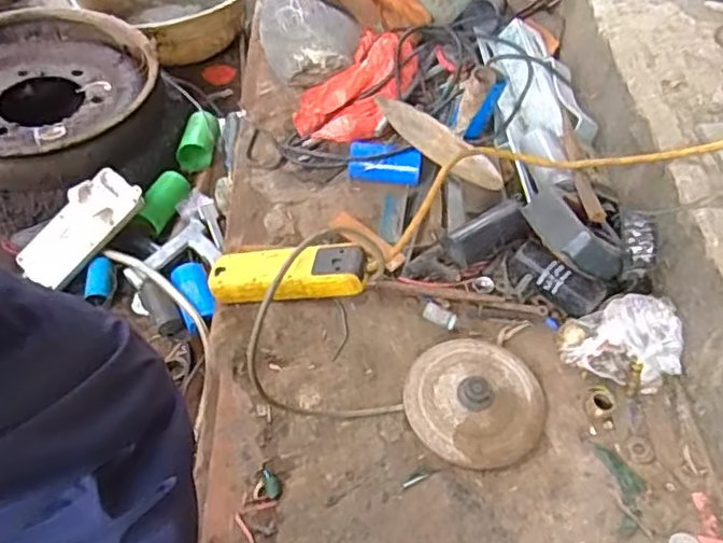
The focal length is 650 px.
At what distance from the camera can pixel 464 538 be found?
0.622 meters

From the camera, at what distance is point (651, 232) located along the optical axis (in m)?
0.741

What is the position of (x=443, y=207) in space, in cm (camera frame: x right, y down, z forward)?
(11.3, -8.8, 89.6)

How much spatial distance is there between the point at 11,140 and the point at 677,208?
0.993 meters

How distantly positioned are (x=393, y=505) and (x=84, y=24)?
1061mm

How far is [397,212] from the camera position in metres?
0.888

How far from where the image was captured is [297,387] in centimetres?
71.5

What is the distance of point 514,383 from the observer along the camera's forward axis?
2.323ft

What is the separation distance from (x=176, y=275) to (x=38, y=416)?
0.746 metres

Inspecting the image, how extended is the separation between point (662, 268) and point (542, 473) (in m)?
0.281

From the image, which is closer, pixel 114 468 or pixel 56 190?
pixel 114 468

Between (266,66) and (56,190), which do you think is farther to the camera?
(266,66)

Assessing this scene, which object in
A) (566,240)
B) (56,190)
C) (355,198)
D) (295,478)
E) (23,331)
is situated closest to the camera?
(23,331)

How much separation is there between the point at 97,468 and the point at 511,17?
3.358 feet

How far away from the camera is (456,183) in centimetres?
91.0

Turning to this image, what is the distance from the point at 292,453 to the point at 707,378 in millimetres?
438

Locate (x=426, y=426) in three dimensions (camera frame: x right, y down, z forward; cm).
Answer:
(6.7, 15.9, 67.2)

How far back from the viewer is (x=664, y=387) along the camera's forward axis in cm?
72.8

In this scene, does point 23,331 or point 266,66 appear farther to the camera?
point 266,66

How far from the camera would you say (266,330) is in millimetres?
763

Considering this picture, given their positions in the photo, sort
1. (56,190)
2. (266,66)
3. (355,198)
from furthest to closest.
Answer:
1. (266,66)
2. (56,190)
3. (355,198)

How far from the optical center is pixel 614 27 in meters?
0.947

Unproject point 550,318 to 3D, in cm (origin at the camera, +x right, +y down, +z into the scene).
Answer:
(22.4, 5.6, 77.6)
